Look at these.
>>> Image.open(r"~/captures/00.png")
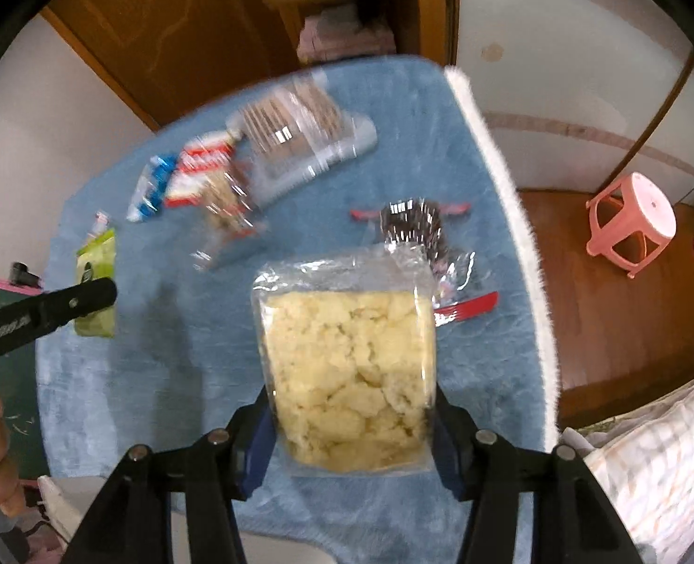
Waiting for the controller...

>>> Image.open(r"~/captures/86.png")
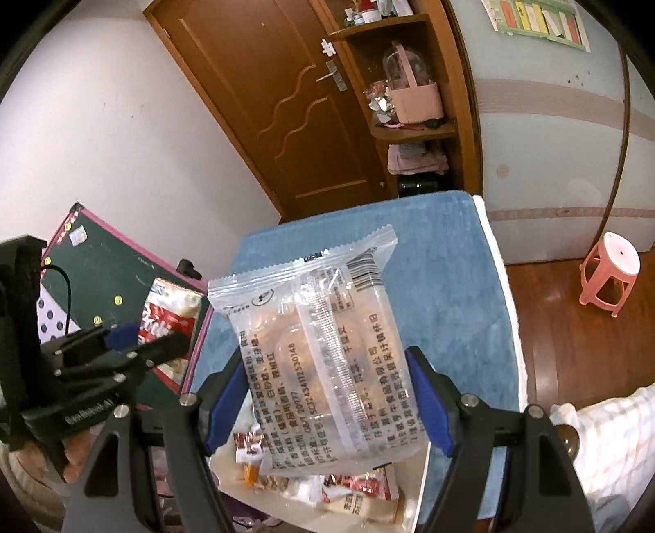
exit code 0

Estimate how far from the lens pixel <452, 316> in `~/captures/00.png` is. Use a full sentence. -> Pixel <452, 316> in `~/captures/00.png` sits 17.2 cm from the camera.
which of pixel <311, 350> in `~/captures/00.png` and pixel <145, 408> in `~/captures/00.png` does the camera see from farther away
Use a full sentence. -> Ranking pixel <311, 350> in `~/captures/00.png` and pixel <145, 408> in `~/captures/00.png` by depth, the farther comes out as pixel <145, 408> in `~/captures/00.png`.
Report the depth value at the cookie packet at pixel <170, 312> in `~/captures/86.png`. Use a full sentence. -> The camera sees the cookie packet at pixel <170, 312> in `~/captures/86.png` at a depth of 16.3 cm.
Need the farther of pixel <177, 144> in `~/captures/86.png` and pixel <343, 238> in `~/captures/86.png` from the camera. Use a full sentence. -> Depth comparison of pixel <177, 144> in `~/captures/86.png` and pixel <343, 238> in `~/captures/86.png`: the farther is pixel <177, 144> in `~/captures/86.png`.
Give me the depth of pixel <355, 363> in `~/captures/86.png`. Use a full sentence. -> The depth at pixel <355, 363> in `~/captures/86.png` is 10.6 cm.
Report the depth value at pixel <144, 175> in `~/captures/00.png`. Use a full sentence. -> Pixel <144, 175> in `~/captures/00.png` is at a depth of 28.6 cm.
